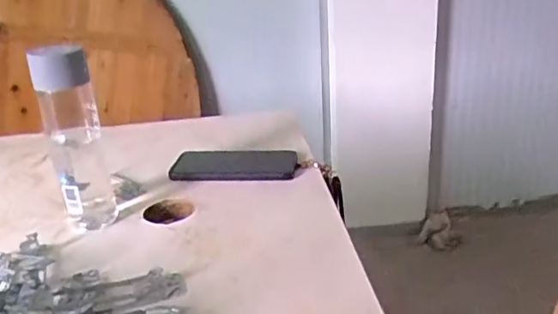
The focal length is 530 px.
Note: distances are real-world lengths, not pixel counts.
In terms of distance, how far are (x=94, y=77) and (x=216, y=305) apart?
112.0cm

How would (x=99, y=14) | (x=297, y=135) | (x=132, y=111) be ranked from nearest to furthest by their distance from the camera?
1. (x=297, y=135)
2. (x=99, y=14)
3. (x=132, y=111)

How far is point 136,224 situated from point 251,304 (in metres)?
0.197

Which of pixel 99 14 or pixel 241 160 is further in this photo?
pixel 99 14

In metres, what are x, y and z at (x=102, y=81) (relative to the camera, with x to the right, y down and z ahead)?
(-0.458, -0.197, 1.386)

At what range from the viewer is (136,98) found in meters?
1.359

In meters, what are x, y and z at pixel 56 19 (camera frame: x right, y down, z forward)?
(-0.535, -0.331, 1.283)

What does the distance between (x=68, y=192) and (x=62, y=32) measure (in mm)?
864

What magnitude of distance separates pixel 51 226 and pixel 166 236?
0.452ft

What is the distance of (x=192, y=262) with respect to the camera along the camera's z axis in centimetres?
50.7

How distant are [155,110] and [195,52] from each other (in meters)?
0.257

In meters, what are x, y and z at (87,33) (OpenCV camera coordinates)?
(-0.455, -0.296, 1.273)

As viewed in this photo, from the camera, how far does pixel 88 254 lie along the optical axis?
21.30 inches

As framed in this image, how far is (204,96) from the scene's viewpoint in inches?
66.34

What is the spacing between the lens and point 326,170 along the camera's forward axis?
2.234ft

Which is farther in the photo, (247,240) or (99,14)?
(99,14)

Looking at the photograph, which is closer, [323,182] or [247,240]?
[247,240]

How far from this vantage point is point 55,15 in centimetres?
127.6

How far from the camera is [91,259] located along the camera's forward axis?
534 millimetres

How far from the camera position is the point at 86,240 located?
56.3 cm

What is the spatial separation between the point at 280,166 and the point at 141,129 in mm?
304

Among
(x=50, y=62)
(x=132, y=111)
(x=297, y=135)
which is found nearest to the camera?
(x=50, y=62)

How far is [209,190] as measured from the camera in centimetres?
64.0
